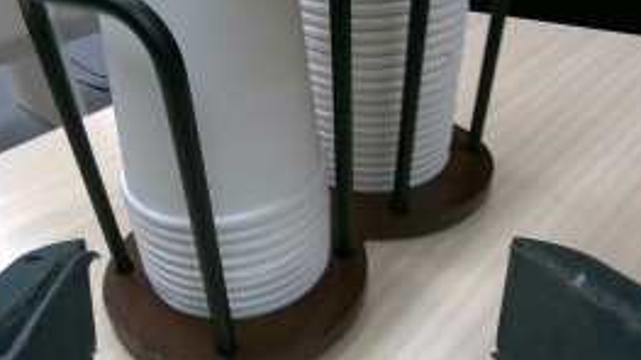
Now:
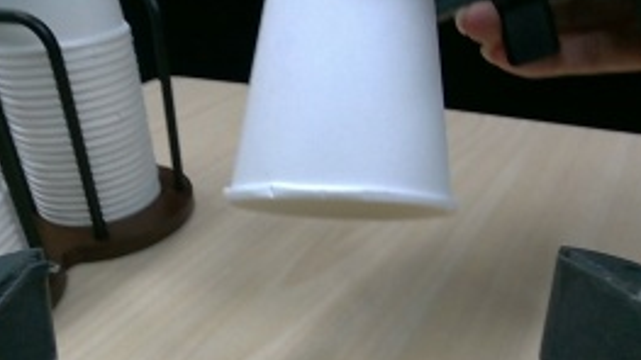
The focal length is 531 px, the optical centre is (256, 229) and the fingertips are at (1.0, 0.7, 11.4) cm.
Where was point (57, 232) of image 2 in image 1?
[356, 200]
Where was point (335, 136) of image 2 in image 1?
out of view
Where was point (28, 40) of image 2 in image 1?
out of view
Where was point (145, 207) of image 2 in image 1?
[439, 173]
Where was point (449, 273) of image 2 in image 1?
out of view
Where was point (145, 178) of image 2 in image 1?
[447, 137]
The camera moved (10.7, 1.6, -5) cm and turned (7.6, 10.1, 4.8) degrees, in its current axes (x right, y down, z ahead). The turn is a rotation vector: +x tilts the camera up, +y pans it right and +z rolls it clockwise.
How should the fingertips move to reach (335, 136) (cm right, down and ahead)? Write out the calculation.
Same point in image 1: out of view, so can't triangulate
Depth ~ 14.9 cm
Right of the camera = (x - centre x) * depth / focal length = (335 - 256) * 14.9 / 531 = 2.2 cm
Down from the camera = (y - centre y) * depth / focal length = (136 - 229) * 14.9 / 531 = -2.6 cm
Offset = (right, down, depth) - fingertips = (2.2, -2.6, 14.9) - (1.0, 0.7, 11.4) = (1.2, -3.3, 3.5) cm
Between the fingers? no
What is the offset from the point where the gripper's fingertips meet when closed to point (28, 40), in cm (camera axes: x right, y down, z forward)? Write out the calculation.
Same point in image 1: out of view, so can't triangulate
Depth ~ 24.9 cm
Right of the camera ~ -10.8 cm
Down from the camera ~ -9.0 cm
Offset = (right, down, depth) - fingertips = (-10.8, -9.0, 24.9) - (1.0, 0.7, 11.4) = (-11.8, -9.7, 13.5) cm
Between the fingers? no
